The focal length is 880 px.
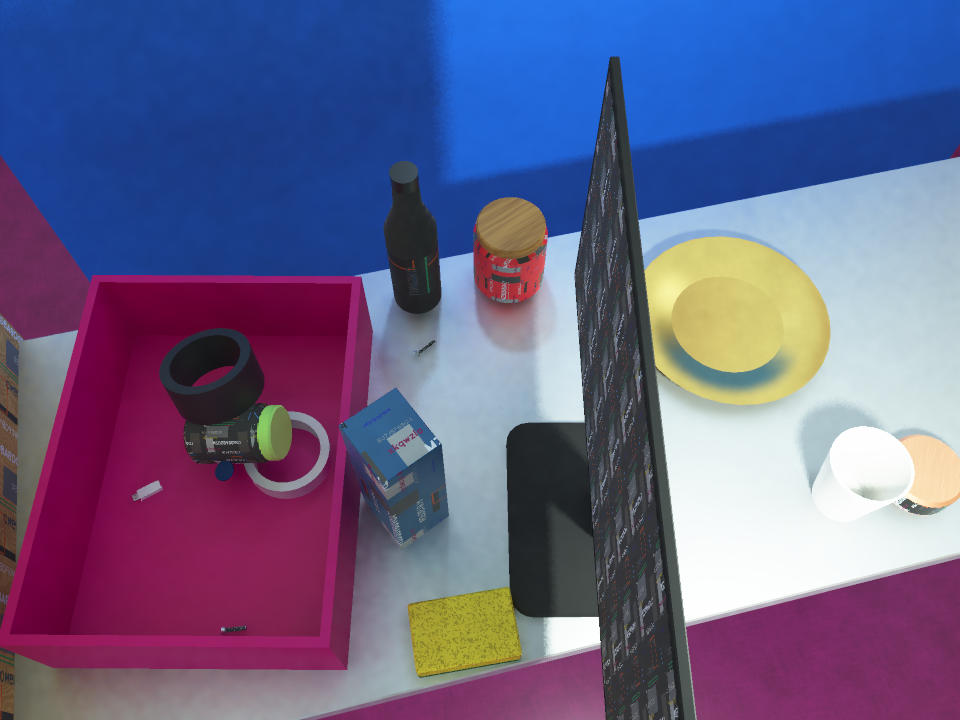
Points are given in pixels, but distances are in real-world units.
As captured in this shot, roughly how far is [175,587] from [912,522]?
80.2 cm

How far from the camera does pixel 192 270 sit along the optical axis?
1.513 metres

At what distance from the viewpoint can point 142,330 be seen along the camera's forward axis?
1072 mm

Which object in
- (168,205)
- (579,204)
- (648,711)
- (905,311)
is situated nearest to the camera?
(648,711)

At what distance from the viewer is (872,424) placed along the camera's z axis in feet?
3.367

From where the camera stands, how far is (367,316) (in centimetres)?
103.7

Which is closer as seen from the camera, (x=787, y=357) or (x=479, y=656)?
(x=479, y=656)

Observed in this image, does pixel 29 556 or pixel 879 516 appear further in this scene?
pixel 879 516

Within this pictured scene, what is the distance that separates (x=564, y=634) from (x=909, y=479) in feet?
1.264

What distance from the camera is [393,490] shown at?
80.5 centimetres

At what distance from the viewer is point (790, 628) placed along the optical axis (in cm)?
169.7

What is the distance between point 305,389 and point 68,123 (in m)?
0.512

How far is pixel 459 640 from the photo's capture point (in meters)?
0.881

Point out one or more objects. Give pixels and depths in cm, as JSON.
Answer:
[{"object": "monitor", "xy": [615, 465], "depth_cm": 72.3}, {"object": "plug", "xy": [147, 491], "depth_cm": 97.8}]

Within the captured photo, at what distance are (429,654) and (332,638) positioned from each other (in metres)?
0.115

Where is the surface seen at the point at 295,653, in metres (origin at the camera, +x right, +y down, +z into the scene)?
(-0.171, 0.272, 0.817)

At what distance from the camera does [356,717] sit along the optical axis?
5.323 feet

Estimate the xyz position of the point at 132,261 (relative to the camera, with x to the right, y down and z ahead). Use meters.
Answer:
(-0.574, -0.163, 1.456)
